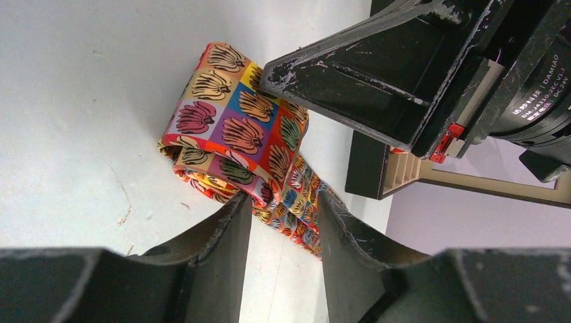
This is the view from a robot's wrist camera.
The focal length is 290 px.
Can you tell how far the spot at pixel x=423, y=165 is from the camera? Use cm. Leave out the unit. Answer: 57.4
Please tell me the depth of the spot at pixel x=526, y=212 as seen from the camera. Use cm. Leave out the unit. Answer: 56.6
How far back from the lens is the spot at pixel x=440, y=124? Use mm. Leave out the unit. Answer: 129
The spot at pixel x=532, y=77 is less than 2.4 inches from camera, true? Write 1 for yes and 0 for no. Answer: 0
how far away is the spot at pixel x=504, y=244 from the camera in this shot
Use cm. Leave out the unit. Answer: 58.1
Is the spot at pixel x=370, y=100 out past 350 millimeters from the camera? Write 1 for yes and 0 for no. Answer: 0
